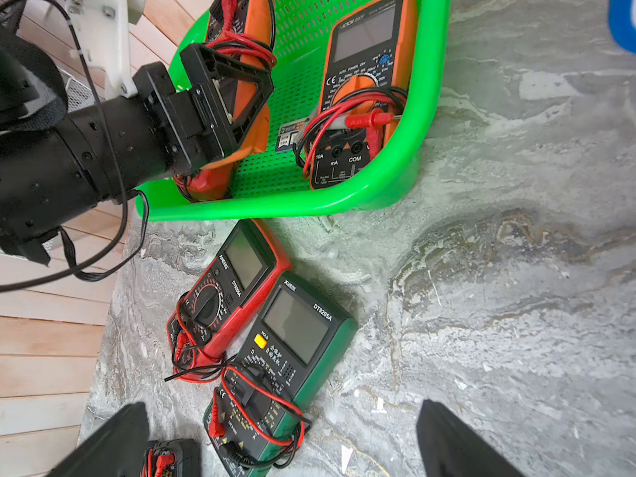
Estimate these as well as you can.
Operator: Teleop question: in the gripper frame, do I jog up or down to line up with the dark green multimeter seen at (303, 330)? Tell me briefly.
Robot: You'd move down.
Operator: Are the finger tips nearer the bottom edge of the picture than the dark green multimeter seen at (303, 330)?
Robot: Yes.
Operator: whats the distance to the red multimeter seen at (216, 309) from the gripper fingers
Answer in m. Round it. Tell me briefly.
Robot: Roughly 0.26 meters.
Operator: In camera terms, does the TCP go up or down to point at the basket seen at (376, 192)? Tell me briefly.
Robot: Move the hand up.
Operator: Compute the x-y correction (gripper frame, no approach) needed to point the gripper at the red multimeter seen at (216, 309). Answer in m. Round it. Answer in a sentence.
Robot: Move the gripper 0.08 meters to the left and 0.12 meters down.
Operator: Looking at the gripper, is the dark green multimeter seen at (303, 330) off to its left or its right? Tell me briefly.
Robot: Easy: right.
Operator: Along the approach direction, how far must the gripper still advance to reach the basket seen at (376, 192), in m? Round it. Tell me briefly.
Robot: 0.11 meters or so.
